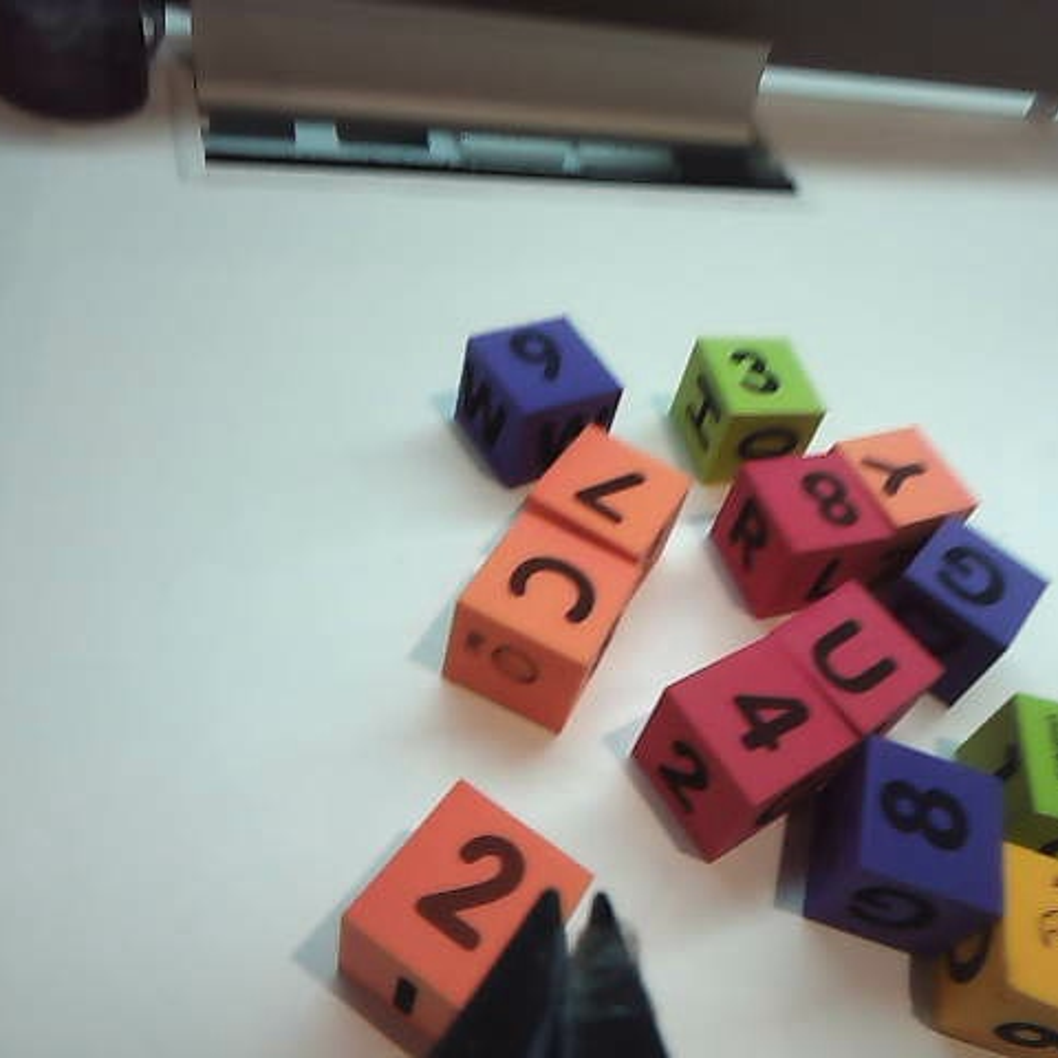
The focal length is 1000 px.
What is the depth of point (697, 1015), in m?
0.327
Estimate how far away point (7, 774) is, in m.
0.316
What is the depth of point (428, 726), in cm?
36.5
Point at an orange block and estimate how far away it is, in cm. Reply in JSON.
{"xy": [433, 924], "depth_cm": 27.3}
